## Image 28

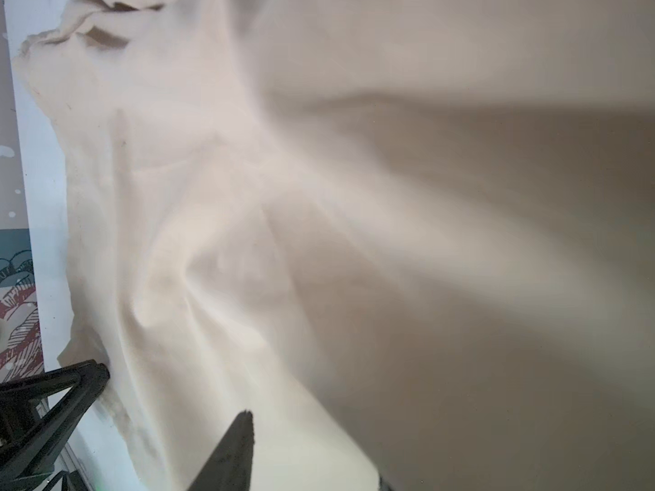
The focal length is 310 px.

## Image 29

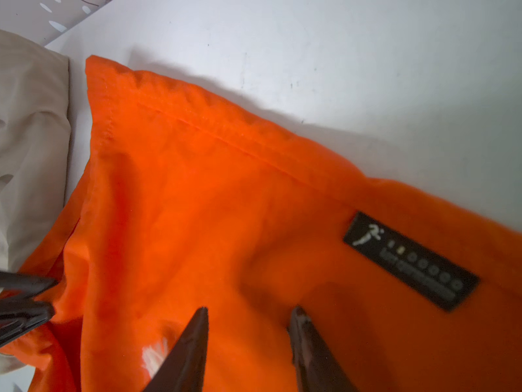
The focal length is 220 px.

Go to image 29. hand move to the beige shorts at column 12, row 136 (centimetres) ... left by 22.9; up by 3.8; forward by 15.5
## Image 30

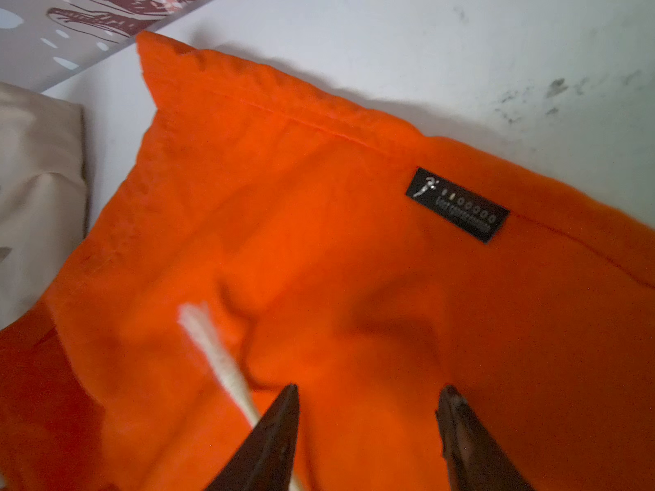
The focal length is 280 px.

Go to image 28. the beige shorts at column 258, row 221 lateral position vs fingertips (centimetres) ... left by 1.9
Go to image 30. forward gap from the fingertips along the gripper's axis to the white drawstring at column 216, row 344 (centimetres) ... 4.5
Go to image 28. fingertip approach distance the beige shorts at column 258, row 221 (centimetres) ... 4.2
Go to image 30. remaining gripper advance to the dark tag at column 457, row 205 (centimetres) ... 4.3
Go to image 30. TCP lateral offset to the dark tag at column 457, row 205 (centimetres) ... right by 3.7
